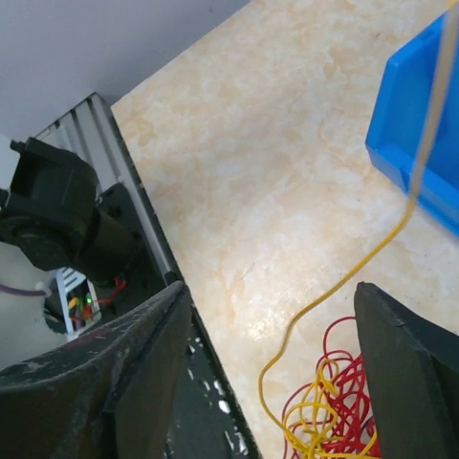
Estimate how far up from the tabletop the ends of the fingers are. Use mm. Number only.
189

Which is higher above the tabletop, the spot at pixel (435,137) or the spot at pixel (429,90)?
spot at pixel (429,90)

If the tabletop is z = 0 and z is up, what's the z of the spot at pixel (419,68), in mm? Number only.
98

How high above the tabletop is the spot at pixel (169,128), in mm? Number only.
0

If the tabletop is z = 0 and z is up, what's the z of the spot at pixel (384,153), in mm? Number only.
56

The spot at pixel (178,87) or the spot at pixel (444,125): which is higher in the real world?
spot at pixel (444,125)

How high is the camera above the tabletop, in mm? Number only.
320

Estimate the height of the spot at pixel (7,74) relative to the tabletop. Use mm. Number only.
88

